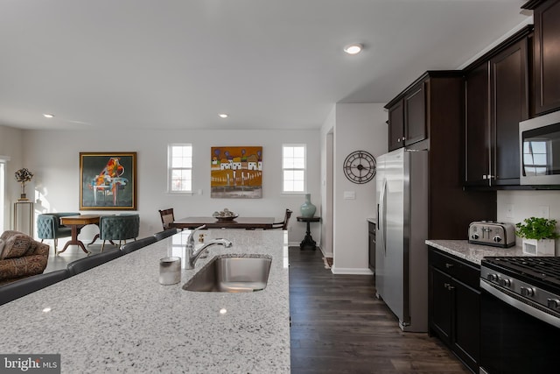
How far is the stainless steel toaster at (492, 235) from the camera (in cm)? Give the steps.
Endpoints: (468, 231), (515, 236)
Actual size ≈ 37.0 cm
Size in the image = √((515 − 468)² + (236 − 231)²) = 47 px
Focal length ≈ 290 px
Depth = focal length × actual size ÷ size in the image = 290 × 37.0 ÷ 47 = 228.3 cm
